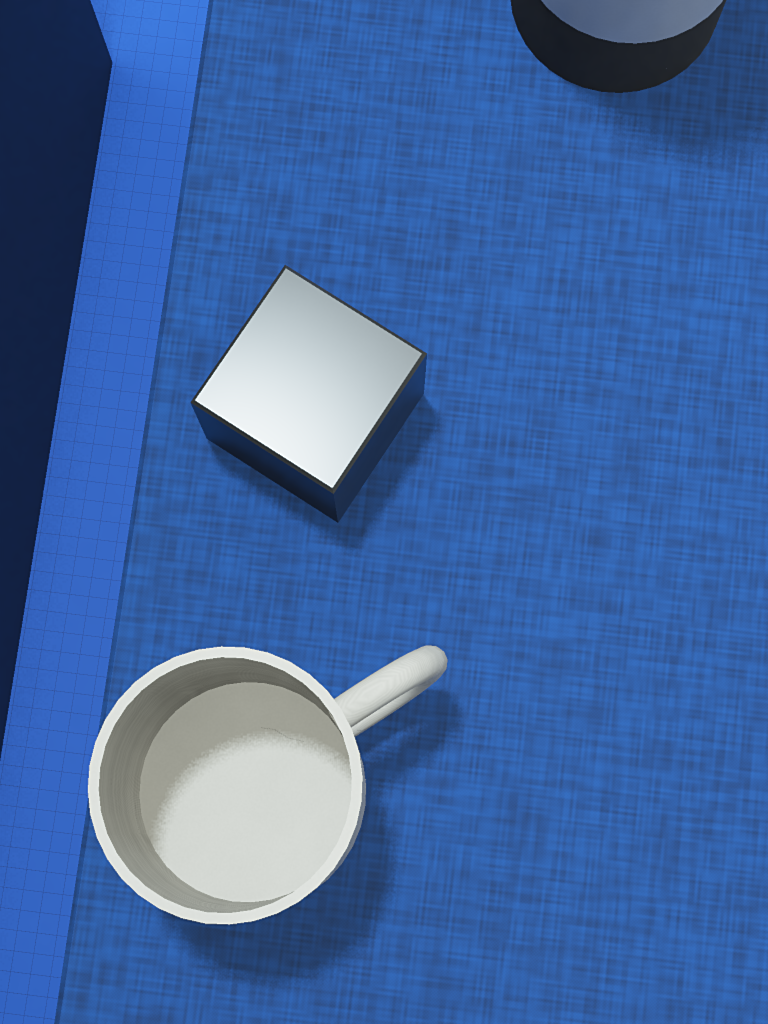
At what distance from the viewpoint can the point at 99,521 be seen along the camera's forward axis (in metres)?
1.555

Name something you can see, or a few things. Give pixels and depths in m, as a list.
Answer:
- mug (238, 778): 0.577 m

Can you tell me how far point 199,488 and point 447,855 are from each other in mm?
149

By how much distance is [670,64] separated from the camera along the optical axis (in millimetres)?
611

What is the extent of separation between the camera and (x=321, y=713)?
581 mm

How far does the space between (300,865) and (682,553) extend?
0.165m

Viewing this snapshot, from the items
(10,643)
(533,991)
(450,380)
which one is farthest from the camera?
(10,643)

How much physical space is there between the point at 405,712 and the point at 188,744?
7.3cm

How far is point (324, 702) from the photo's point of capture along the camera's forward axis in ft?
1.637

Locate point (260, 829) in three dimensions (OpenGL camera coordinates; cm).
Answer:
(-4.0, -10.4, -57.4)

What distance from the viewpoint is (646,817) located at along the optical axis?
1.898ft

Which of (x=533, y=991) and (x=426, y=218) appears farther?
(x=426, y=218)

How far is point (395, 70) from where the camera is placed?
2.056 ft

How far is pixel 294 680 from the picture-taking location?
1.696 ft

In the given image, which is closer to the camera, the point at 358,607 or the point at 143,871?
the point at 143,871

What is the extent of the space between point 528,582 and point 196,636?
0.373 ft

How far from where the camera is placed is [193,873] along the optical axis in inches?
22.50

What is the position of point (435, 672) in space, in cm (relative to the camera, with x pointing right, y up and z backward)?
(1.5, -4.8, -52.4)
